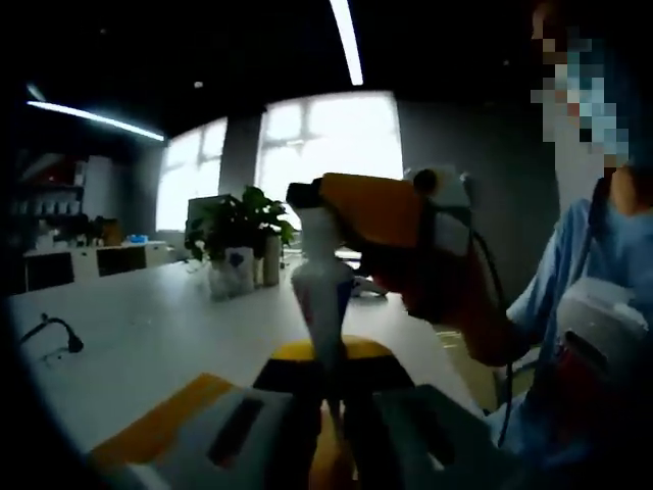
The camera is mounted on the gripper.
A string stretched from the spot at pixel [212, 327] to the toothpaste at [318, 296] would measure thirty-nine centimetres.
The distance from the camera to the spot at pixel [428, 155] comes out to two hundred ten centimetres.
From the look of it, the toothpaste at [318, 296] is eight centimetres from the camera.
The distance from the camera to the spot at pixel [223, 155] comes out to two hundred fifty-nine centimetres.
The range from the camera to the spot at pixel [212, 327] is thirty-six centimetres.
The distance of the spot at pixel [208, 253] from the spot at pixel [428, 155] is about two hundred thirty-two centimetres.
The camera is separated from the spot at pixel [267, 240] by seventy-one centimetres.
